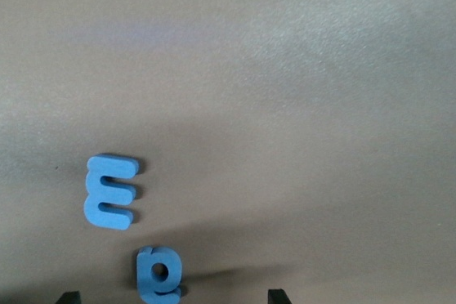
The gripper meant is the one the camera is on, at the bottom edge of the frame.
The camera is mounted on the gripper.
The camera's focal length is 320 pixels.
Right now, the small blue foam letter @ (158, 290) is 1.0cm from the gripper tips.
